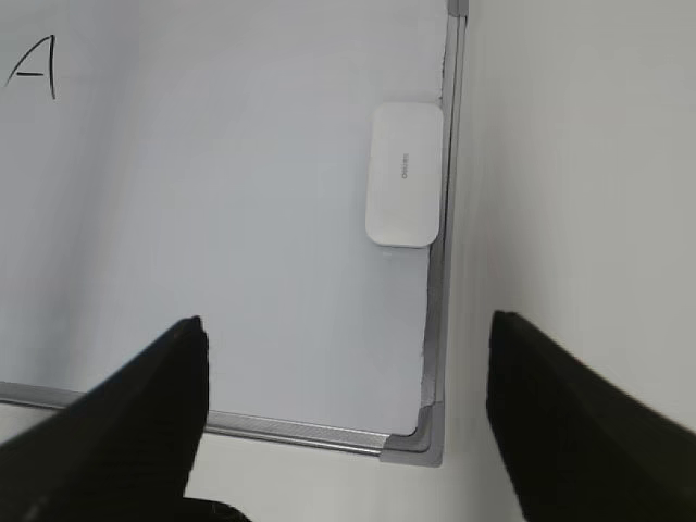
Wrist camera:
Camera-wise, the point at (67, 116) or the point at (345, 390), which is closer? The point at (345, 390)
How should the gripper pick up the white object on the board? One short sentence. Grip it gently across its two long sides and lift it straight off the board.
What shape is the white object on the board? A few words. Rectangle with rounded corners
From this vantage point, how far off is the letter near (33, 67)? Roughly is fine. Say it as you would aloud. Fifty-six centimetres
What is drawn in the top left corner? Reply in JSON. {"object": "handwritten letter A"}
